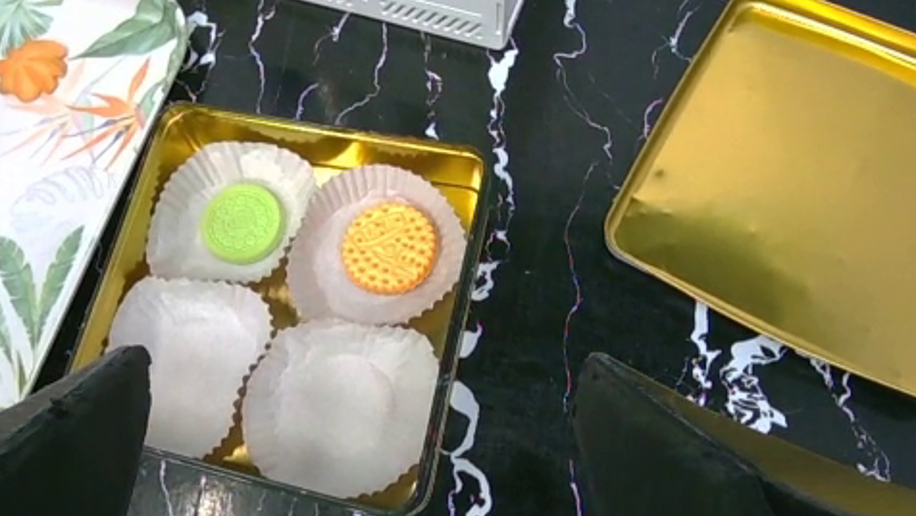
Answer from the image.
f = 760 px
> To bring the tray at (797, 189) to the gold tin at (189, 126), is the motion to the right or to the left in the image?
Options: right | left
left
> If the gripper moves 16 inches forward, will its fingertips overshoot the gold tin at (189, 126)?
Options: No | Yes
Yes
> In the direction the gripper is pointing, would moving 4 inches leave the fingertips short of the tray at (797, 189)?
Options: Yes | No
Yes
